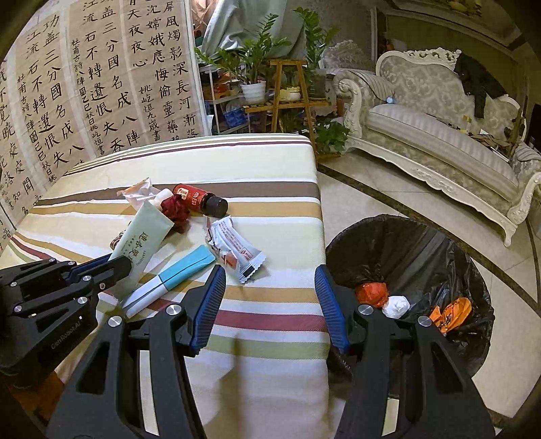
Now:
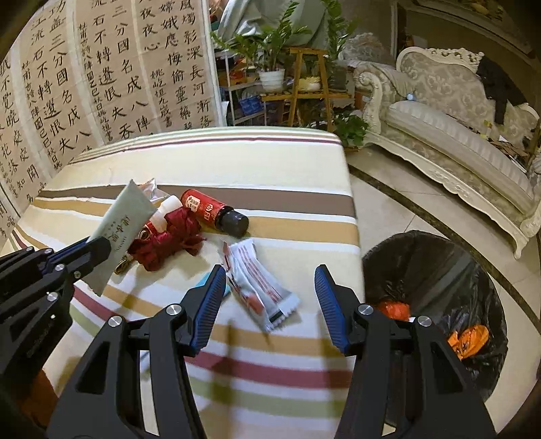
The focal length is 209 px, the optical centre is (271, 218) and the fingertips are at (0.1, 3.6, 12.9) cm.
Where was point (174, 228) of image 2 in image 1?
[167, 212]
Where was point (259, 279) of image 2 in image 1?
[235, 242]
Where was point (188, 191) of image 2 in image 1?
[178, 185]
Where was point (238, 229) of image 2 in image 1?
[219, 211]
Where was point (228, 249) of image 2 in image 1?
[210, 223]
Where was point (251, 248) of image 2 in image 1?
[228, 221]
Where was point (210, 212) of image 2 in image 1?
[197, 198]
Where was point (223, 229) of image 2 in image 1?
[207, 211]
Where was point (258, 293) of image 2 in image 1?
[233, 252]
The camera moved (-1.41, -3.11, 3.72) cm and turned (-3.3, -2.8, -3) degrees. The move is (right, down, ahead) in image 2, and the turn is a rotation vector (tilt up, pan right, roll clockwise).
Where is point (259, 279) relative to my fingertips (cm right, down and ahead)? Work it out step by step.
Match in image 1: (235, 242)
Lens distortion: small
Without the rotation = (235, 242) rotated by (3.3, 2.8, 3) degrees = (245, 228)
Disparity in y = 228 - 279 = -51 px
Pixels from centre = 228 - 218 = 10 px
Depth = (focal length * move down - pixels from centre * move ahead) / disparity = (209 * (-3.11) - 10 * 3.72) / (-51) = (-649.99 - 37.2) / (-51) = -687.19 / (-51) = 13.5 cm
Right of the camera = (x - centre x) * depth / focal length = (259 - 271) * 13.5 / 209 = -0.8 cm
Down from the camera = (y - centre y) * depth / focal length = (279 - 218) * 13.5 / 209 = 3.9 cm
Offset = (right, down, depth) - fingertips = (-0.8, 3.9, 13.5) - (0.1, 3.6, 12.9) = (-0.9, 0.3, 0.6) cm
Is that point where the fingertips would close? yes
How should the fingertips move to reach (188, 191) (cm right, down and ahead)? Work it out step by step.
Match in image 1: (178, 185)
Lens distortion: too large to triangulate
Depth ~ 18.7 cm
Right of the camera ~ -7.9 cm
Down from the camera ~ -2.5 cm
Offset = (right, down, depth) - fingertips = (-7.9, -2.5, 18.7) - (0.1, 3.6, 12.9) = (-8.0, -6.1, 5.8) cm
Is that point where the fingertips would close? no
